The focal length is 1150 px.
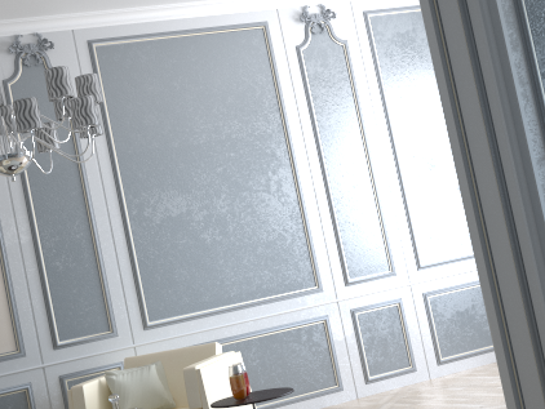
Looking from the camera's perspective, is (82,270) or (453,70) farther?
(82,270)

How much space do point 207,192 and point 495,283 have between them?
353 cm

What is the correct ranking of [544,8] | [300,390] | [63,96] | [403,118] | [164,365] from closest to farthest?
1. [544,8]
2. [63,96]
3. [164,365]
4. [300,390]
5. [403,118]

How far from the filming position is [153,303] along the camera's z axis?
7.07 m

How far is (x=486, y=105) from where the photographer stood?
3922mm

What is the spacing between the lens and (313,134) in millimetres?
7758

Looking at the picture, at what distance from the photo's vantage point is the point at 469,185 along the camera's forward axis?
4.05m

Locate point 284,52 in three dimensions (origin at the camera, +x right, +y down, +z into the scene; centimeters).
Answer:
(8, -103, 775)

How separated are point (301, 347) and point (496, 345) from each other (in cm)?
350

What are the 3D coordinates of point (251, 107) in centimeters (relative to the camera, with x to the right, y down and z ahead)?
(-14, -64, 757)

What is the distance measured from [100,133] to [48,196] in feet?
4.56

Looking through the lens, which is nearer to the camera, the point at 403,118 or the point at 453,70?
the point at 453,70

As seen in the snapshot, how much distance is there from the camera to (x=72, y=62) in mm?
7032

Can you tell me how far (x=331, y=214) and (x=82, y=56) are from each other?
77.9 inches

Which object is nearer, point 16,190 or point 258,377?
point 16,190

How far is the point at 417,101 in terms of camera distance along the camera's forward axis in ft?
26.9

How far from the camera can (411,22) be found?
825cm

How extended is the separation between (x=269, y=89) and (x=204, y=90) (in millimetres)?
474

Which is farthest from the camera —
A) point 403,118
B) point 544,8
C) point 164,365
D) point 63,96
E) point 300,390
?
point 403,118

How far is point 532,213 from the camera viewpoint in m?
3.86

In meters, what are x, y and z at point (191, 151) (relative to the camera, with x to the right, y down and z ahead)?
(-0.52, -0.34, 7.33)

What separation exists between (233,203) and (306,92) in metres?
0.96

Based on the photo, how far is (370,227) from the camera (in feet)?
25.8
